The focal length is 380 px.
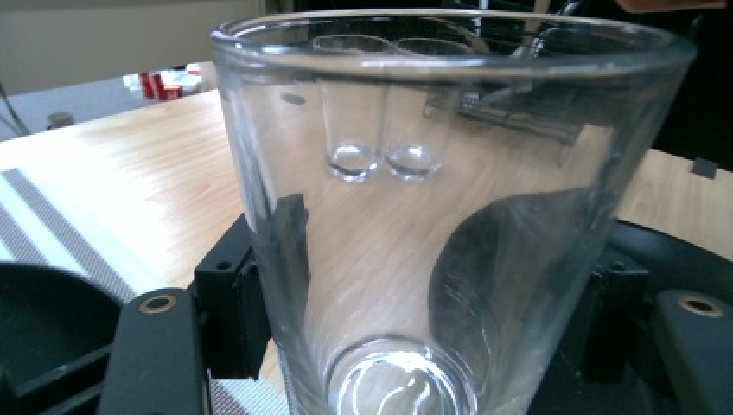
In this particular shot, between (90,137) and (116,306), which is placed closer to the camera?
(116,306)

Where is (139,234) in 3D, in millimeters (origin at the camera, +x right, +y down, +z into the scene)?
(-153, 18, 252)

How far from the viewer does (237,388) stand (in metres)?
0.17

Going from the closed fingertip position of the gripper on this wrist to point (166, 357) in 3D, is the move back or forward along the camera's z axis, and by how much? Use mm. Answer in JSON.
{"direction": "back", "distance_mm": 57}

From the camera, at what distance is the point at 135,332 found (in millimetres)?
61

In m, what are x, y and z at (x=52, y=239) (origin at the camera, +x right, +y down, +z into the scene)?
(-0.203, 0.021, 0.241)

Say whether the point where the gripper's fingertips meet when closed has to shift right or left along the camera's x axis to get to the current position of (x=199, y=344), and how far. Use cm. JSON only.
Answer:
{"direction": "left", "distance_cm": 3.6}

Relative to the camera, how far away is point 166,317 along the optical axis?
65mm

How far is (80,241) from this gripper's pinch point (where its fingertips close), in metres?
0.23

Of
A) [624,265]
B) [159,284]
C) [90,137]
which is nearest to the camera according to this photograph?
[624,265]

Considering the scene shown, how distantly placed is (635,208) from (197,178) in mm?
382

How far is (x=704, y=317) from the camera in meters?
0.06

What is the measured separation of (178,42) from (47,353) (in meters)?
1.66

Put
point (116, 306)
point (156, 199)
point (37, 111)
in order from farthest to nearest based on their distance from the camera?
point (37, 111) > point (156, 199) > point (116, 306)

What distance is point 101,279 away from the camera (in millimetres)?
218

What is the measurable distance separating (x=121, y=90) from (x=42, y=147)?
2204mm

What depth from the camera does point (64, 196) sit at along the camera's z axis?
0.28m

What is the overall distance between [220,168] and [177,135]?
0.08 meters

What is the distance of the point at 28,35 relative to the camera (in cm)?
115.1

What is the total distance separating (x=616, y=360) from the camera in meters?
0.07

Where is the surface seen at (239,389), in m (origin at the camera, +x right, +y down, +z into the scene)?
(-0.059, 0.085, 0.174)

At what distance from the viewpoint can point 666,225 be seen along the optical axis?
31.3 cm

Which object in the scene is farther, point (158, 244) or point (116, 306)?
point (158, 244)

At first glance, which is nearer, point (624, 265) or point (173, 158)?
point (624, 265)

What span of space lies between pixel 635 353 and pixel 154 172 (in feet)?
1.12

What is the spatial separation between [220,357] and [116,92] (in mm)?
2550

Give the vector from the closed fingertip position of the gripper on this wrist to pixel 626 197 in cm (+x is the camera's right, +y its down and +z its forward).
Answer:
(23.3, -1.6, 23.3)
